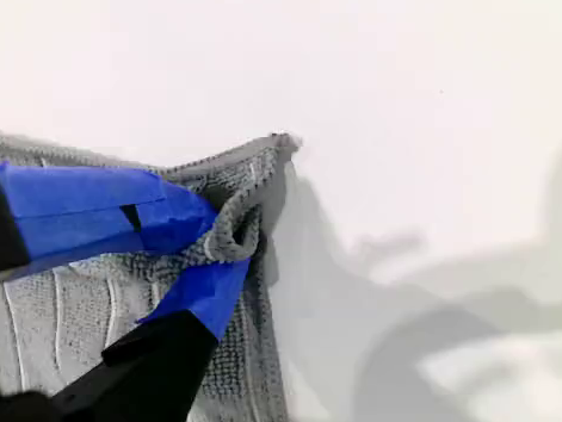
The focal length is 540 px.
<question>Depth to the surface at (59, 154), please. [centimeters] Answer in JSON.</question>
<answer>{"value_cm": 16.7}</answer>
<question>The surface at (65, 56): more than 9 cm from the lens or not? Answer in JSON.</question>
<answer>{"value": true}</answer>
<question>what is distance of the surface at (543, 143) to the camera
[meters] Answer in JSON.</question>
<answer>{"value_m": 0.113}</answer>
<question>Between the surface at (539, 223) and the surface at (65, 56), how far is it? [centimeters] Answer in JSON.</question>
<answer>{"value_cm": 13.3}</answer>
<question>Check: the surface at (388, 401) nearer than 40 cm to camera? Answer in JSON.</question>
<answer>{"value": true}</answer>
